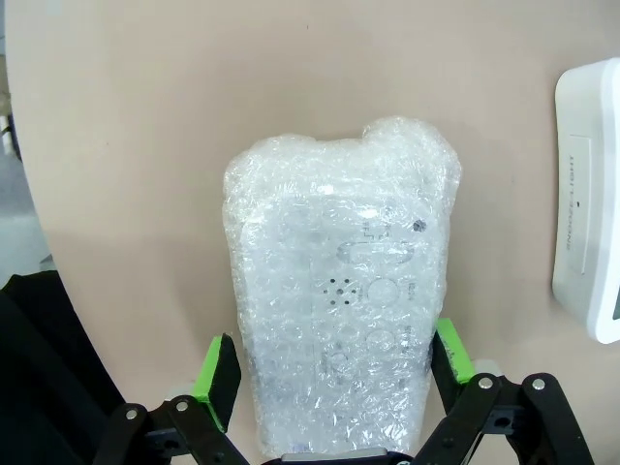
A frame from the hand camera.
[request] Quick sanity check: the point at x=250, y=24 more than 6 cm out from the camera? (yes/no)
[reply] Yes
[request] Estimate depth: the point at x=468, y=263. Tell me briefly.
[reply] Depth: 16.9 cm.
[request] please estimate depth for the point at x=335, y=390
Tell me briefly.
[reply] 12.4 cm, roughly.
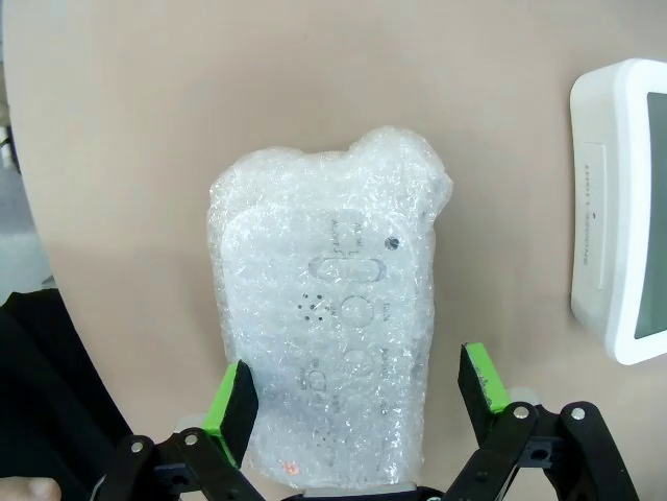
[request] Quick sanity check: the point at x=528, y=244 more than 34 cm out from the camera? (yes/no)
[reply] No
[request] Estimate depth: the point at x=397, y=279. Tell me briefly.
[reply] Depth: 12.7 cm.
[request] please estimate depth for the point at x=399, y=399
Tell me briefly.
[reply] 14.1 cm, roughly.
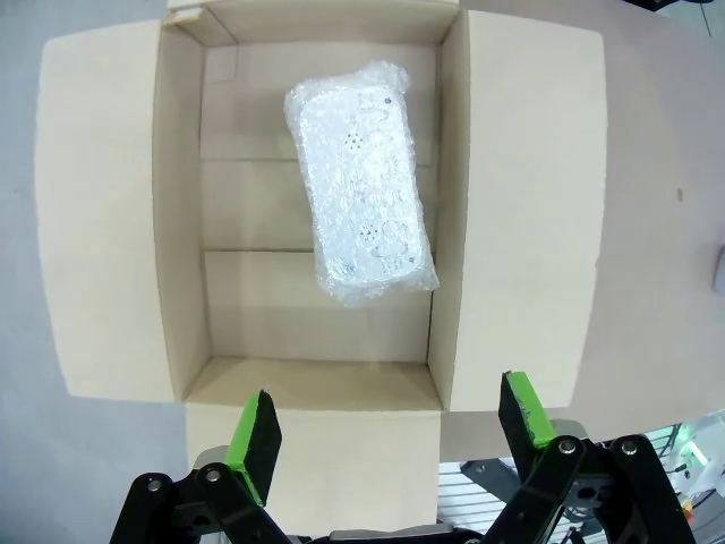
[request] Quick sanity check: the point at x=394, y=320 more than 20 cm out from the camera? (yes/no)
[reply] Yes
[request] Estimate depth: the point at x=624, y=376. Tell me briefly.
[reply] Depth: 47.0 cm.
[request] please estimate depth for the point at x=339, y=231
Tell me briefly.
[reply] 28.0 cm, roughly.
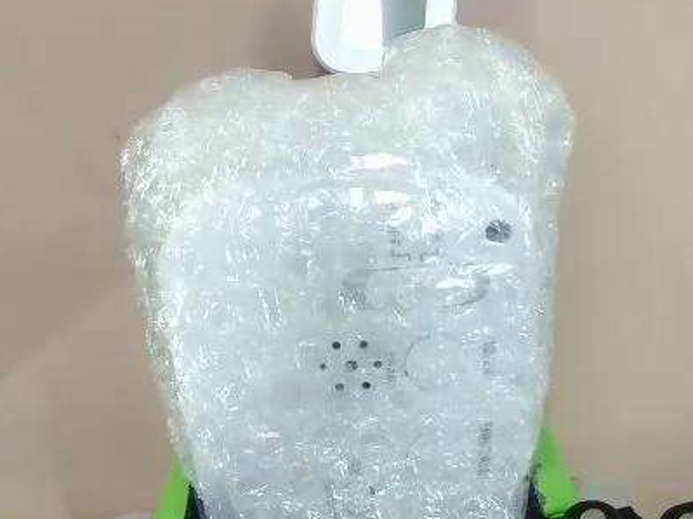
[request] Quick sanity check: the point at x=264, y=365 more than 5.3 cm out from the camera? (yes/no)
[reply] Yes
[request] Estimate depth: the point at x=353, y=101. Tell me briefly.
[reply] Depth: 10.7 cm.
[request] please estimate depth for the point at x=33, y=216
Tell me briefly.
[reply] 37.8 cm, roughly.
